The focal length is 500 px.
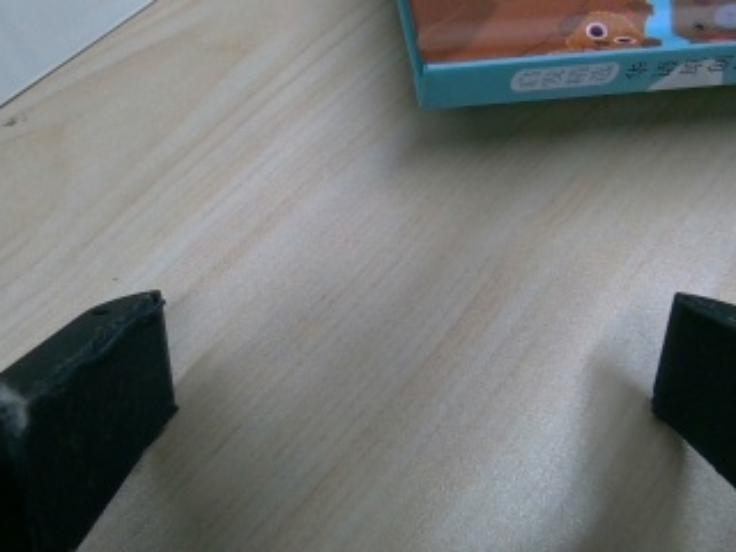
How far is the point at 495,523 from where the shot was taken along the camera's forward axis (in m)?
0.086

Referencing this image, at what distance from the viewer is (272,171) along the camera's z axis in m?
0.120

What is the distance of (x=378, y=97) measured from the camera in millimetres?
131

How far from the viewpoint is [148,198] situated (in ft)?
0.382

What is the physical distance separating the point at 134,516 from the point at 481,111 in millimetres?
118

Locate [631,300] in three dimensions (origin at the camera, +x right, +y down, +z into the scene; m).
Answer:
(0.056, 0.005, 0.105)

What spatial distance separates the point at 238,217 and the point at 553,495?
86 mm

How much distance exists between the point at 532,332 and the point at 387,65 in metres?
0.083

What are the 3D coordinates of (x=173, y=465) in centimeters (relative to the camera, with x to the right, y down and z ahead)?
(-3.5, 3.5, 9.0)

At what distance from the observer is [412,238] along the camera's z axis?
112 mm

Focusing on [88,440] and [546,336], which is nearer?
[88,440]

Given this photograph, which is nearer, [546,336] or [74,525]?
[74,525]

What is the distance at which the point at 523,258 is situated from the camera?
110mm

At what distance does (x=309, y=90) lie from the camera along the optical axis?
0.132 metres

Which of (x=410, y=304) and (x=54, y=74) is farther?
(x=54, y=74)

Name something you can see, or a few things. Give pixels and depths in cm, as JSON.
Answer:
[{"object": "teal-edged book", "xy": [617, 47], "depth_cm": 8.9}]

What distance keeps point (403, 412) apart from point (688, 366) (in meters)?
0.048

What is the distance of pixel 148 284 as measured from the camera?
10.7 cm
